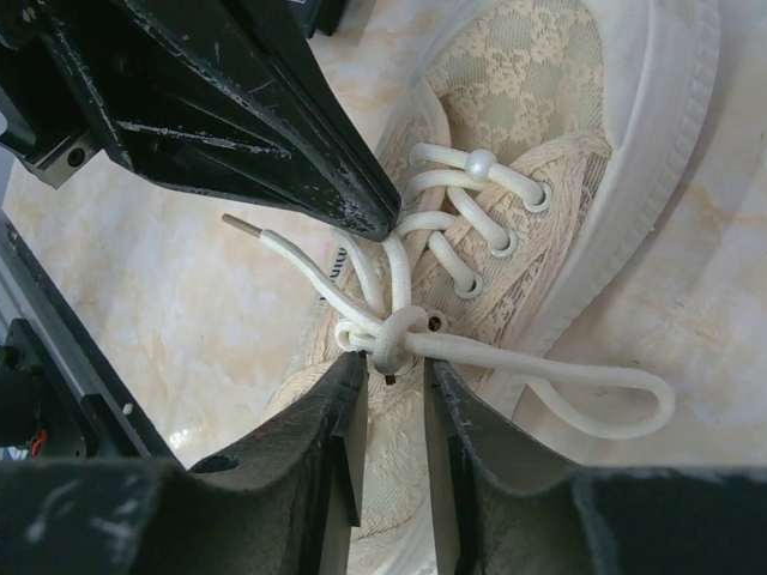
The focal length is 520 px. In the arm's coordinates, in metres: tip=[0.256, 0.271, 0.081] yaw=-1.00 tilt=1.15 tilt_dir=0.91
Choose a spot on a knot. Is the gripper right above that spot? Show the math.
Knot: at (392, 336)
Spot straight below the gripper: (392, 362)
Gap right in the picture ≈ 0.007 m
Gap up in the picture ≈ 0.006 m
Picture right, in the arm's axes = (cos(yaw), sin(yaw)) = (cos(-1.00), sin(-1.00)) = (0.540, -0.841)
Picture up, in the arm's axes = (-sin(yaw), cos(yaw)) = (0.841, 0.540)
Move = gap right * picture right + gap up * picture up = 0.007 * (0.540, -0.841) + 0.006 * (0.841, 0.540) = (0.009, -0.003) m
New position = tip + move = (0.256, 0.271) + (0.009, -0.003) = (0.265, 0.268) m
Length of the move = sqrt(0.009^2 + (-0.003)^2) = 0.009 m
Lined up (within 0.02 m)? 0.009 < 0.02, so yes
